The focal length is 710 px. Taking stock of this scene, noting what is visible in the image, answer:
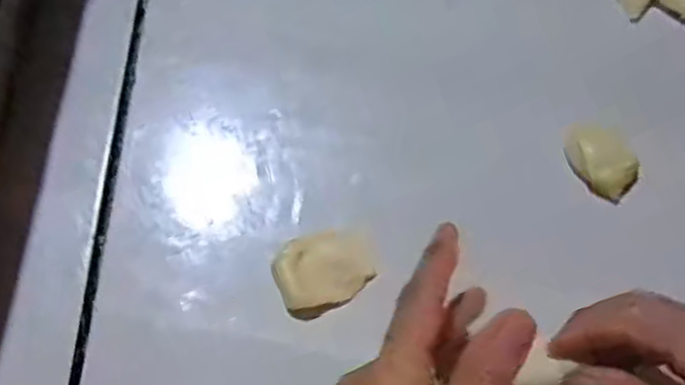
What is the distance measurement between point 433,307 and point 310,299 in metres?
0.11

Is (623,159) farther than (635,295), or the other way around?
(623,159)

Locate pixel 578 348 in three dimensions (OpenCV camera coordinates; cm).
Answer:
(11.1, 7.3, 33.6)

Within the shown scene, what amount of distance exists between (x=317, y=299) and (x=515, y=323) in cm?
14.1

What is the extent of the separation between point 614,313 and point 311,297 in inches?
6.12

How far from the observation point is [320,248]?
0.40m

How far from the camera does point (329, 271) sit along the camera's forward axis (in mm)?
398

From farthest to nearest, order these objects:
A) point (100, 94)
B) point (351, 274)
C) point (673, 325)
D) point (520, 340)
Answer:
point (100, 94)
point (351, 274)
point (673, 325)
point (520, 340)

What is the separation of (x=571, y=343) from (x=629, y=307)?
32 mm

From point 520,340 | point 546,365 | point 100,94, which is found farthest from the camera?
point 100,94

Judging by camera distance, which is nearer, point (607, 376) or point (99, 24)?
point (607, 376)

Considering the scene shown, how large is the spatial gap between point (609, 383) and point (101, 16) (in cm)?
37.0

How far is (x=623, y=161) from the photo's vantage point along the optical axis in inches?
16.39

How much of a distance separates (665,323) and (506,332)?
0.09 m

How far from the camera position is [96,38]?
17.98 inches

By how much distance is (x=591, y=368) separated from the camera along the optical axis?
0.33 metres

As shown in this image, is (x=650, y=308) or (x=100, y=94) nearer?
(x=650, y=308)

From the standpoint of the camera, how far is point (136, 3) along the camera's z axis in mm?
466

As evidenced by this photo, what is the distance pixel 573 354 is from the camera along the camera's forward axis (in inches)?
13.27

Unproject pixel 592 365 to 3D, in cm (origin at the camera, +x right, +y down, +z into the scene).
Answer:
(11.6, 8.1, 33.2)

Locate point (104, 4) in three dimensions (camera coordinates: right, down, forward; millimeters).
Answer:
(-155, -123, 465)

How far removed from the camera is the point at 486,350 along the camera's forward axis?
276 millimetres

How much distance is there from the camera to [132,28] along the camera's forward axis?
0.46 meters
